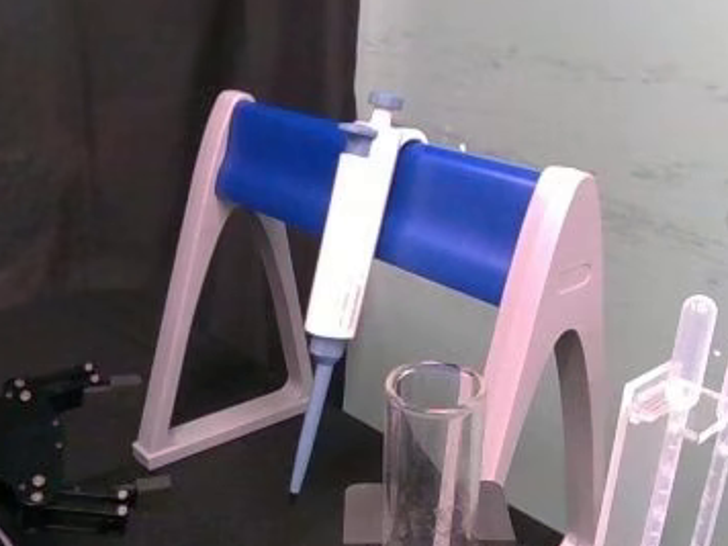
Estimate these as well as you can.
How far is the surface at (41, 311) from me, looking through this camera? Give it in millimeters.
855

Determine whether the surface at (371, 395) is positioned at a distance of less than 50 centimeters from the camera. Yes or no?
no

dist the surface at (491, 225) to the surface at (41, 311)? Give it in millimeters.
607

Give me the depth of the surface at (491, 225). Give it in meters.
0.409

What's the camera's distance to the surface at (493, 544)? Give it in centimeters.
14.5

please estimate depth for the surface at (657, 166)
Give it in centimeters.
76.9

